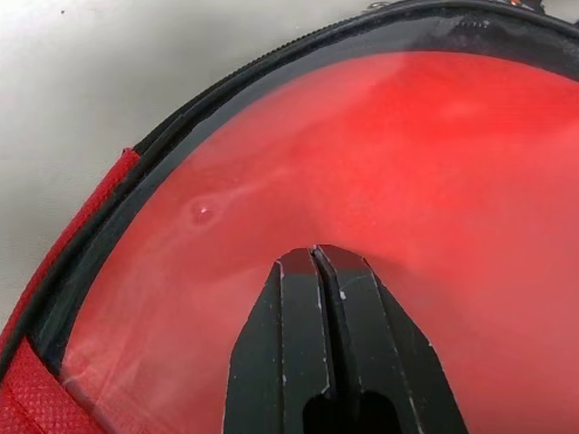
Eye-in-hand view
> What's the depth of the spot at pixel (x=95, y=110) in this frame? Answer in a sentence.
From the look of it, the spot at pixel (x=95, y=110) is 140 millimeters from the camera.
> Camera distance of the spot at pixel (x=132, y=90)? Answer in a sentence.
The picture puts the spot at pixel (x=132, y=90) at a depth of 142 millimeters.
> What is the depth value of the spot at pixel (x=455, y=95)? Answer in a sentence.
The spot at pixel (x=455, y=95) appears at a camera distance of 121 millimeters.
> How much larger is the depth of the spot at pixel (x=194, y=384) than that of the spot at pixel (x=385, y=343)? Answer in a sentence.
The distance from the camera to the spot at pixel (x=194, y=384) exceeds that to the spot at pixel (x=385, y=343) by 28 millimeters.
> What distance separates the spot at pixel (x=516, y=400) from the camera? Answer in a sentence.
From the look of it, the spot at pixel (x=516, y=400) is 94 millimeters from the camera.
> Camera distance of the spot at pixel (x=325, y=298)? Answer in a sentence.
The spot at pixel (x=325, y=298) has a depth from the camera of 79 millimeters.
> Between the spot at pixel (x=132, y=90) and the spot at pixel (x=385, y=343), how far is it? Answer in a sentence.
Measured point to point, the spot at pixel (x=385, y=343) and the spot at pixel (x=132, y=90) are 114 millimeters apart.
